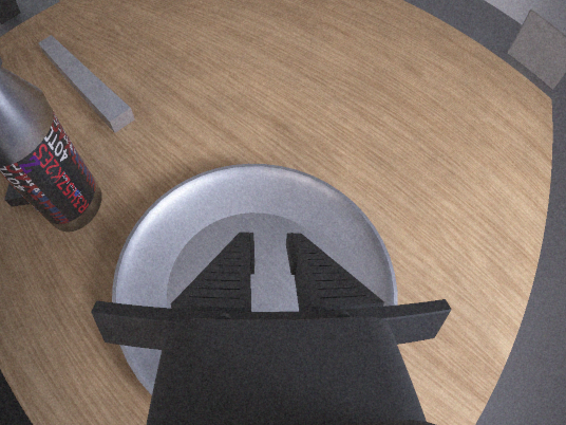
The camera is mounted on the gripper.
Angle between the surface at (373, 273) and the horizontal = 28 deg
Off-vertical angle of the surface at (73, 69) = 90 deg
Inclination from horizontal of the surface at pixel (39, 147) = 89 deg
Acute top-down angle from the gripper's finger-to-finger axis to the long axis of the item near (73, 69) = 44 deg
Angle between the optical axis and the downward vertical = 29 deg
